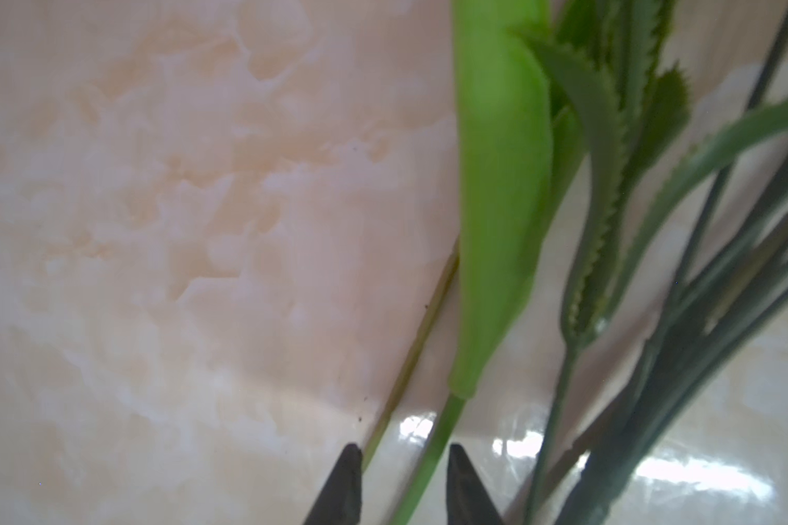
Please estimate how far the green stem at pixel (447, 420) lies ahead of the gripper tips along its pointing axis. Measure in inches. Leave out the unit. -> 0.4
Is the green stem at pixel (447, 420) right of the gripper or left of it? -> right
Along the gripper frame's vertical axis, how far is the green stem at pixel (447, 420) from where the gripper points? Measure in inches. -> up: 0.2
